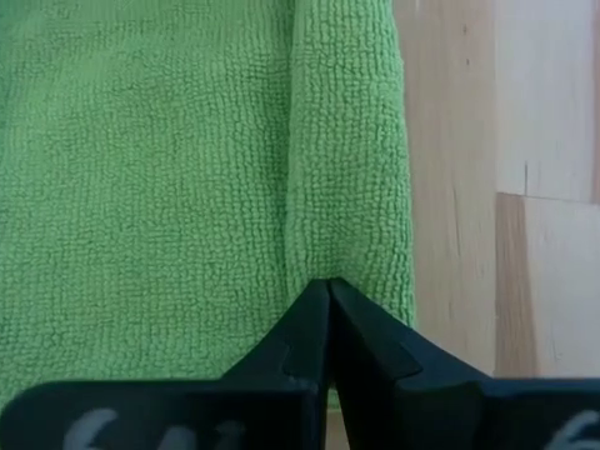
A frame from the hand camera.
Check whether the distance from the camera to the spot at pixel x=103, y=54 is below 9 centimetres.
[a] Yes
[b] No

b

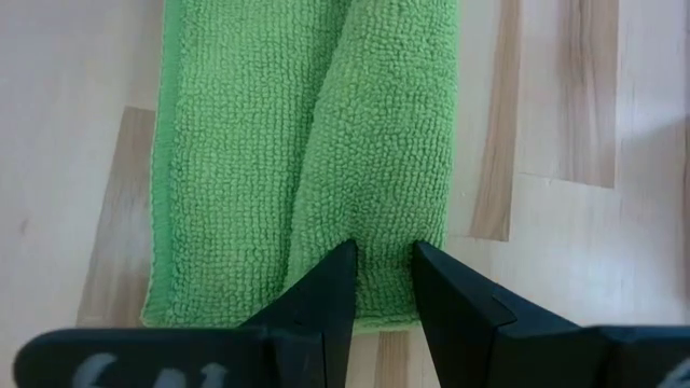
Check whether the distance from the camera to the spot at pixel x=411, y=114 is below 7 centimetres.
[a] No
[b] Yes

a

